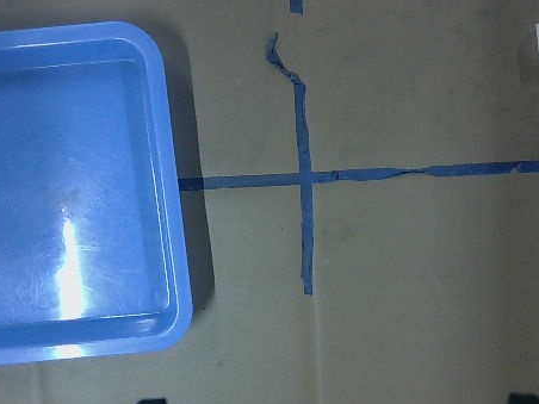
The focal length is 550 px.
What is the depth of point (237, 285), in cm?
48.3
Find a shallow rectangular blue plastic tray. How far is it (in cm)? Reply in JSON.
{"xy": [48, 255], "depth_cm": 47.8}
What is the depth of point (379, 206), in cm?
47.4
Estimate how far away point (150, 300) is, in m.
0.48
